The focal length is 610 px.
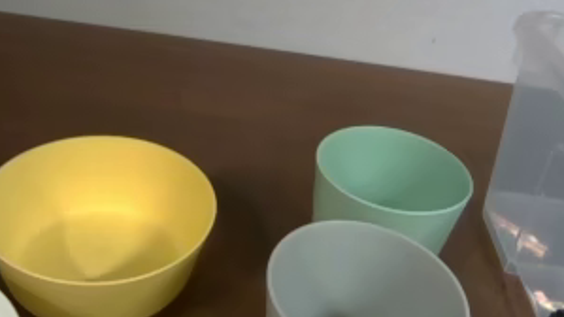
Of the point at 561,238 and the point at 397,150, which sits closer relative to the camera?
the point at 561,238

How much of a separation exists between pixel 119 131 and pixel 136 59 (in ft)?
0.424

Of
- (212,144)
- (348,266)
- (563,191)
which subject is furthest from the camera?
(212,144)

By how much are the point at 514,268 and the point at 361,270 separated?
0.462ft

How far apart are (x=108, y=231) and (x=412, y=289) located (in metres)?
0.185

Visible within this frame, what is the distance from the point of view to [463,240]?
402 mm

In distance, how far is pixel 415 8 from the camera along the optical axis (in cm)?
59.1

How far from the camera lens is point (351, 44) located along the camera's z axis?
61.4 cm

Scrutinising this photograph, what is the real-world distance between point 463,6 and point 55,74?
382 mm

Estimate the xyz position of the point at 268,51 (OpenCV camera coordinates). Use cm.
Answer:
(-1.4, -10.8, 61.5)

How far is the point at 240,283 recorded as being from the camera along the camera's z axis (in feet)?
1.122

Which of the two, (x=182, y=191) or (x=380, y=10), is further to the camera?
(x=380, y=10)

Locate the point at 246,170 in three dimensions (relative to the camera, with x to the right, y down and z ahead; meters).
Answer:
(-0.026, 0.008, 0.435)

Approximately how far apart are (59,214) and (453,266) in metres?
0.237

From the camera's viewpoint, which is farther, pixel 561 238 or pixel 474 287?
pixel 474 287

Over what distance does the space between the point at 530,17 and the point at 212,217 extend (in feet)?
0.744

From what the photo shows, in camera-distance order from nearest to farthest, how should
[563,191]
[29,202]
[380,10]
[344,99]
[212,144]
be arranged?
[563,191], [29,202], [212,144], [344,99], [380,10]

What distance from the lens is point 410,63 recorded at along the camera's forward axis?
0.622 metres

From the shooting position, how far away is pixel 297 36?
613mm

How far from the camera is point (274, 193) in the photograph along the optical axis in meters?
0.416

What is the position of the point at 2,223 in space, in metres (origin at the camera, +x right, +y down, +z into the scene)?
(-0.144, 0.034, 0.311)

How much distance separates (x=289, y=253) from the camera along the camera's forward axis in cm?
25.1

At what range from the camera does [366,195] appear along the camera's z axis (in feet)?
1.155
